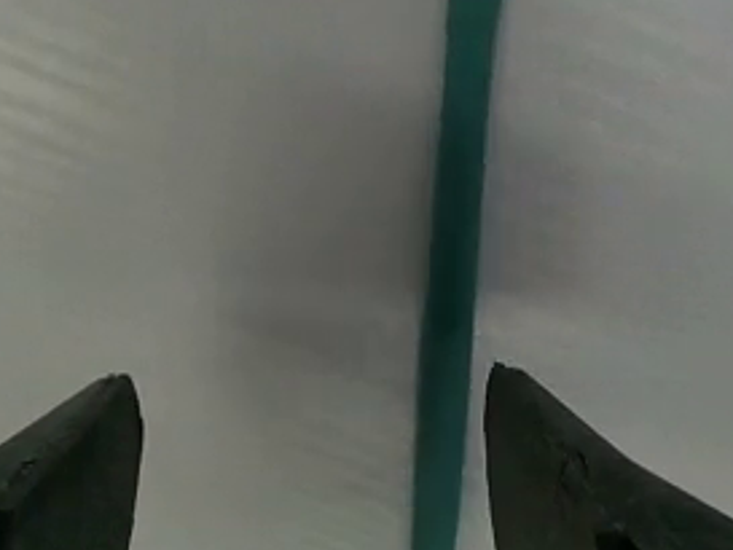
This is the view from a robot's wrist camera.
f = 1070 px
The distance between the lens and the spot at 60,476 is 4.2 inches.
The spot at 87,242 lies at roughly 6.8 inches from the camera.
The direct distance between the spot at 302,210 and the spot at 379,57 works out to 1.1 inches.
